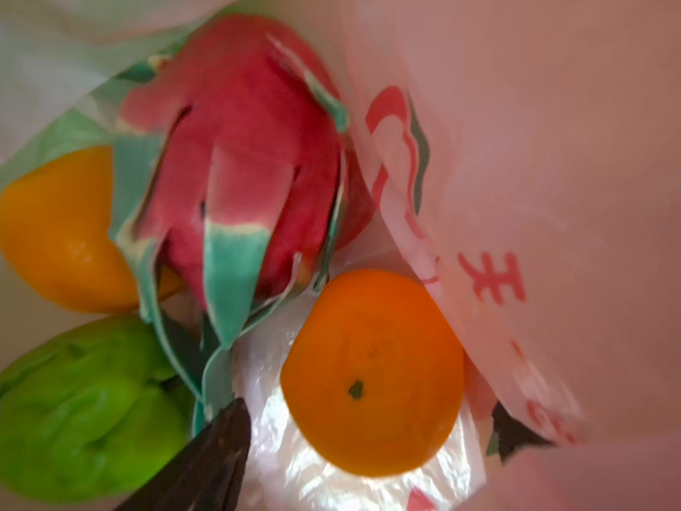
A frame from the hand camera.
If the fingertips moved straight toward the pink dragon fruit at (249,168) and could travel 4 cm, would they fall short of it? -> yes
From the camera's view, compared with the orange at (373,371), is the pink dragon fruit at (249,168) right or left? -> left
